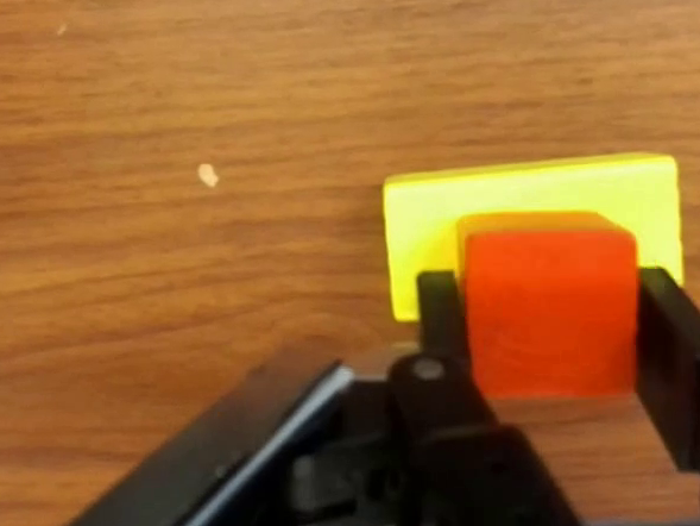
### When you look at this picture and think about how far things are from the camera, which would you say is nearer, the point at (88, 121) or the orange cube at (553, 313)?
The orange cube at (553, 313).

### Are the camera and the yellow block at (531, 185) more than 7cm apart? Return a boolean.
True

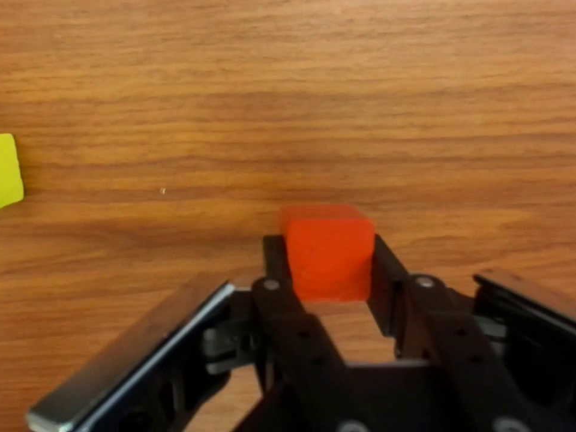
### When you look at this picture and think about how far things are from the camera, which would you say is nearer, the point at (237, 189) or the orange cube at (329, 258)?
The orange cube at (329, 258).

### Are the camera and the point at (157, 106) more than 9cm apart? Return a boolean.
True

